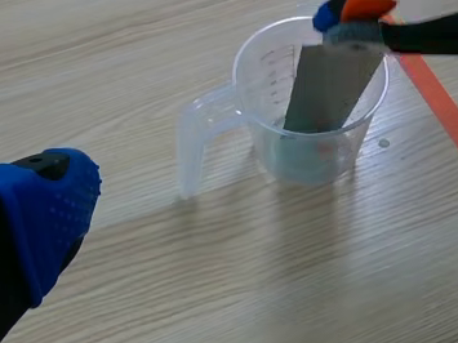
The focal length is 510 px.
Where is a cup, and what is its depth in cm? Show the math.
Location: (259, 68)
Endpoints: (273, 23), (289, 182)
Span in the image = sqrt((289 - 273)^2 + (182 - 23)^2) = 160 px
Real span: about 10.9 cm
Distance = focal length * real span / span in the image = 510 * 10.9 / 160 = 34.7 cm
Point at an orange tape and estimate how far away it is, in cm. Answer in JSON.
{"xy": [443, 106], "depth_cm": 39.3}
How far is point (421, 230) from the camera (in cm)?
34.1
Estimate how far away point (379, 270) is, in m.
0.328
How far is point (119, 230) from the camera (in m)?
0.348
